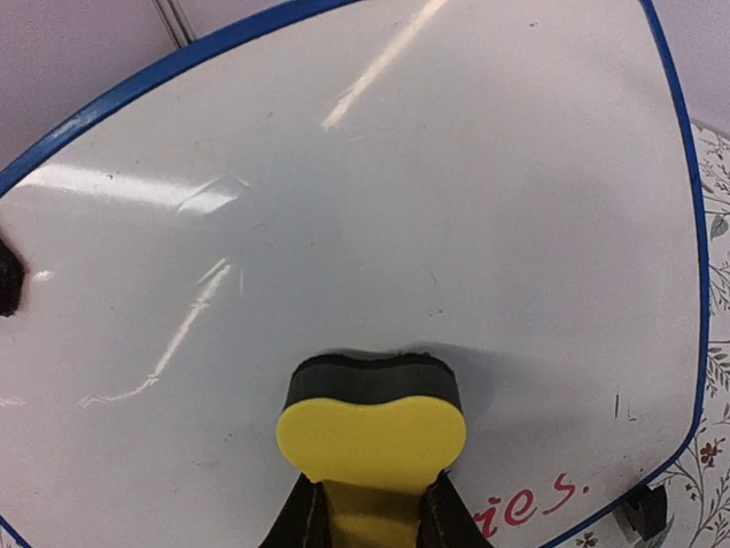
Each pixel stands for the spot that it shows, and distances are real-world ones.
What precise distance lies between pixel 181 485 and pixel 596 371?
0.13m

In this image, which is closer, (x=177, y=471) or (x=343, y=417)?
(x=343, y=417)

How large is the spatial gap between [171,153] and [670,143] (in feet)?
0.45

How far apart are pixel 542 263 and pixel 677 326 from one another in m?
0.07

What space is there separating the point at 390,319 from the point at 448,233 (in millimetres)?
24

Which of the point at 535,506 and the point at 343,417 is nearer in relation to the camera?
the point at 343,417

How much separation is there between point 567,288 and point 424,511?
0.07 metres

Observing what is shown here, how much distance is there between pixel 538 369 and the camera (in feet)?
0.33

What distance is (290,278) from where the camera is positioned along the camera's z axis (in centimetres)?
8.5

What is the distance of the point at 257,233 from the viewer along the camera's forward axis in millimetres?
81

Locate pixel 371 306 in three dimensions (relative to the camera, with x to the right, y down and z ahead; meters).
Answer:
(0.001, 0.007, 0.089)

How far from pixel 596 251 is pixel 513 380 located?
43mm

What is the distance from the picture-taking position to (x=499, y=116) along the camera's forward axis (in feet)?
0.27

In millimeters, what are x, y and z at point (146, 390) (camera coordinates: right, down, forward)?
(-56, 30, 87)

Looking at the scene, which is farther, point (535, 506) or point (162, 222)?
point (535, 506)

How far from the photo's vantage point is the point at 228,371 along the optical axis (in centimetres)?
8.8

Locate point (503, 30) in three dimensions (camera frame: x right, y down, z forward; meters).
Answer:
(0.033, -0.058, 0.077)

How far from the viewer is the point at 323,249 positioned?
84mm

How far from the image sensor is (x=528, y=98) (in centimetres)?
8.2

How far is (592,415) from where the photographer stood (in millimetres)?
111

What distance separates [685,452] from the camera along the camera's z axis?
0.15 meters

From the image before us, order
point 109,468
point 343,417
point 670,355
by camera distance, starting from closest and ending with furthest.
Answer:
point 343,417, point 109,468, point 670,355

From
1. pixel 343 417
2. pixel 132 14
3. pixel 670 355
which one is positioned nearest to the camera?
pixel 343 417
